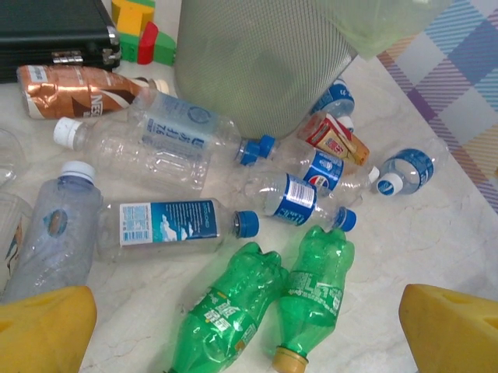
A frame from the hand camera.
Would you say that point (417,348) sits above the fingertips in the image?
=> No.
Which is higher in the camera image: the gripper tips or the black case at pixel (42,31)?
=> The black case at pixel (42,31).
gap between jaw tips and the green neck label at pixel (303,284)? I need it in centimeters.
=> 22.9 cm.
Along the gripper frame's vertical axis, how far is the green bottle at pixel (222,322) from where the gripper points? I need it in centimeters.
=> Down 14.3 cm.
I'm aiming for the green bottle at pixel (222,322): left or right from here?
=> Left.
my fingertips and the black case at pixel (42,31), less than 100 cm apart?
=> Yes.
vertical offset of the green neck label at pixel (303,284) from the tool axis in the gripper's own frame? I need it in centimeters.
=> Down 14.9 cm.
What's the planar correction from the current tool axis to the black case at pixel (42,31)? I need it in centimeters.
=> Left 22.7 cm, up 8.1 cm.
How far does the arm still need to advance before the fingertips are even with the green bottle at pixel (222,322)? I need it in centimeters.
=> 11.3 cm.
